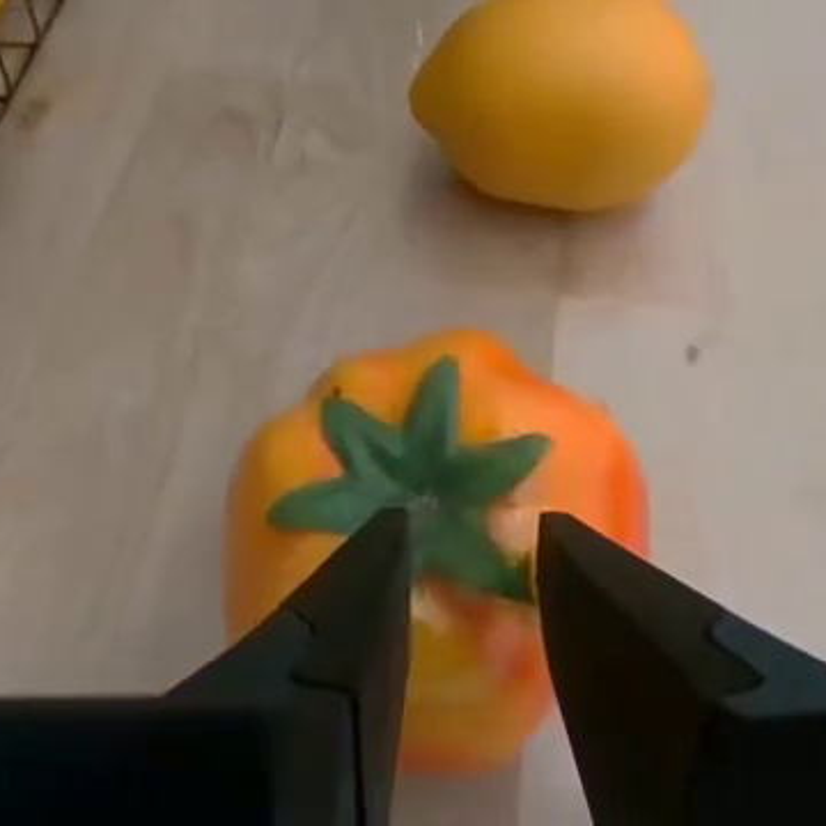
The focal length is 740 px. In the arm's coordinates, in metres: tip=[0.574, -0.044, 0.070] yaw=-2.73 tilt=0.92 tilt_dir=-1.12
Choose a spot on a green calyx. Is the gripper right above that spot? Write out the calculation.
Green calyx: at (416, 469)
Spot straight below the gripper: (483, 550)
Error right in the picture: about -0.010 m
Error up in the picture: about 0.014 m
Picture right, in the arm's axes = (cos(yaw), sin(yaw)) = (cos(-2.73), sin(-2.73)) = (-0.916, -0.400)
Picture up, in the arm's axes = (-sin(yaw), cos(yaw)) = (0.400, -0.916)
Move = error right * picture right + error up * picture up = -0.010 * (-0.916, -0.400) + 0.014 * (0.400, -0.916) = (0.015, -0.009) m
Target = tip + move = (0.574, -0.044) + (0.015, -0.009) = (0.589, -0.053) m
Distance to move = sqrt(0.015^2 + (-0.009)^2) = 0.017 m
Lined up (within 0.02 m)? 0.017 < 0.02, so yes
